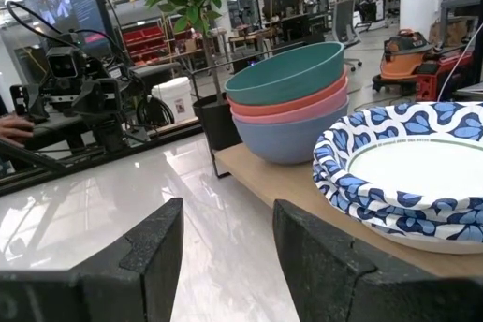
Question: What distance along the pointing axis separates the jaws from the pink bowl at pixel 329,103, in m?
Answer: 0.256 m or so.

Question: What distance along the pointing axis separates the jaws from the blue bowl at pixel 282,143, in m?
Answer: 0.266 m or so.

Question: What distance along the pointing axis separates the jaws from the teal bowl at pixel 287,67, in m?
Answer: 0.383 m or so.

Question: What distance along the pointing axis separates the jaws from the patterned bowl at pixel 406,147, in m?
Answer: 0.197 m or so.

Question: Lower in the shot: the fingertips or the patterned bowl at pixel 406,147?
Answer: The fingertips are lower in the shot.

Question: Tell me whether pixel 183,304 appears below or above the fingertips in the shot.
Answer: In the shot, pixel 183,304 is below the fingertips.

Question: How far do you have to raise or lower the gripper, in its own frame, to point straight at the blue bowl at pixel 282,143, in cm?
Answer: The up/down move of the end effector in its own frame that lines it up with the blue bowl at pixel 282,143 is 5.9 cm down.

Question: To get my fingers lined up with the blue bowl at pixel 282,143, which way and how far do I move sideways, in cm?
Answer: That's 9.3 cm to the right.

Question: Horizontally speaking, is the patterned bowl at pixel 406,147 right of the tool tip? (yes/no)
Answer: yes

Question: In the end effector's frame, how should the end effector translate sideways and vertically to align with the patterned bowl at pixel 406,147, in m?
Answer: You'd move 0.202 m to the right and 0.041 m down.

